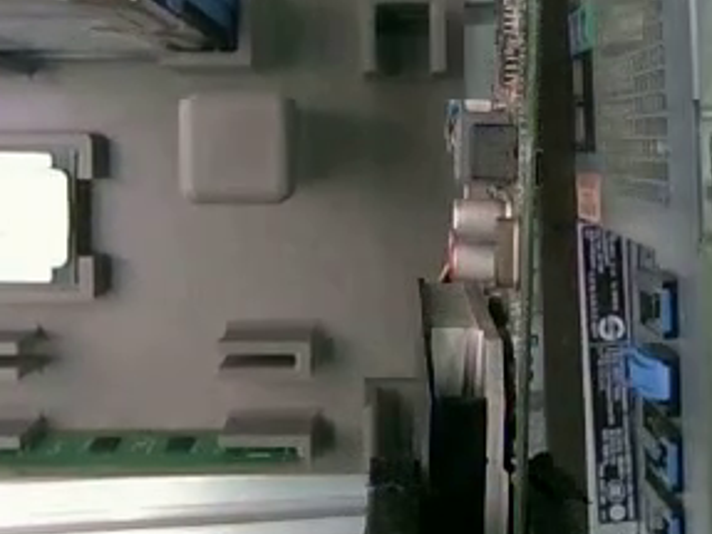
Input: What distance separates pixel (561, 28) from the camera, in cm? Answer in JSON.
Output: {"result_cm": 37.4}
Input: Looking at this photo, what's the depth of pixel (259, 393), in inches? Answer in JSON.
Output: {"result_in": 15.8}
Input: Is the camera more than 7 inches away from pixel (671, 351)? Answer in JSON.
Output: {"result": true}
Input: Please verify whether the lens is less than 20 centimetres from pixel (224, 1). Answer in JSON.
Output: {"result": false}
